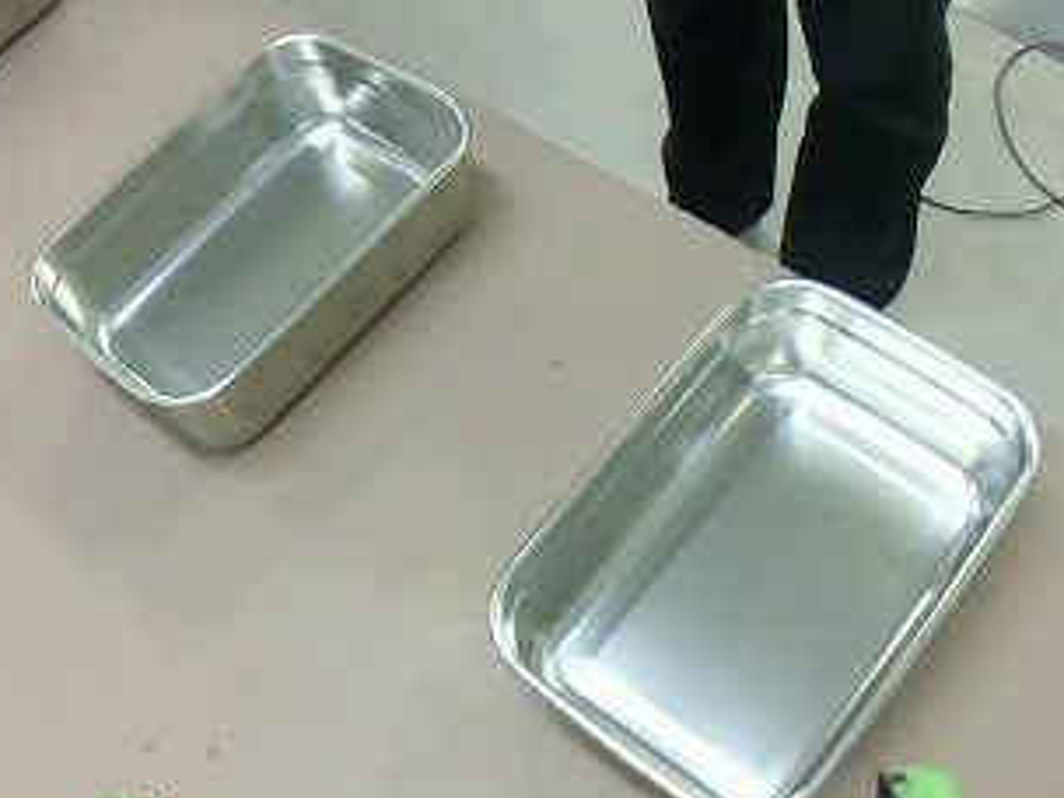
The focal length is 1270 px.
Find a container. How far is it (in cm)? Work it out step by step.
Location: (726, 600)
Opposite edges: (617, 437), (920, 652)
Span in pixels = sqrt((920 - 617)^2 + (652 - 437)^2) = 372 px
Real span ≈ 13.0 cm
Depth = focal length * real span / span in pixels = 1270 * 13.0 / 372 = 44.4 cm
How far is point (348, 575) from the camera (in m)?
0.50
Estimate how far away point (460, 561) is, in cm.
49.3
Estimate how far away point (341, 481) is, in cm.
52.0
